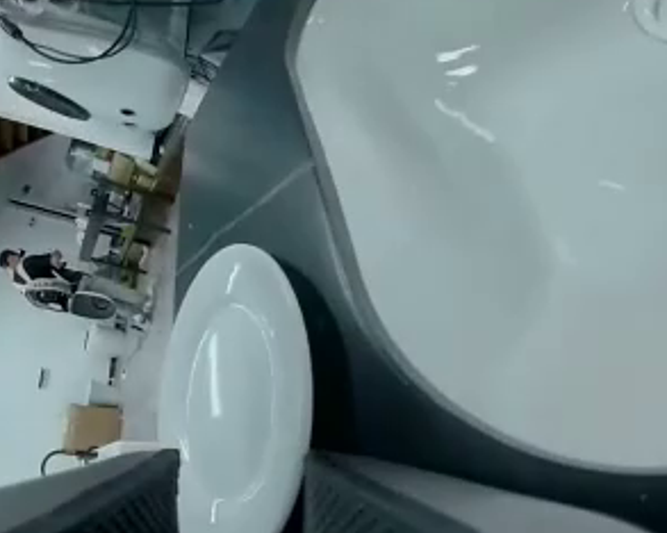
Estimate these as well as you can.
lens-to-pixel <51, 333> distance: 355.1 cm
z offset pixel <158, 174> from pixel <237, 240>: 307.7 cm
closer to viewer pixel <28, 108> vs pixel <215, 130>: pixel <215, 130>
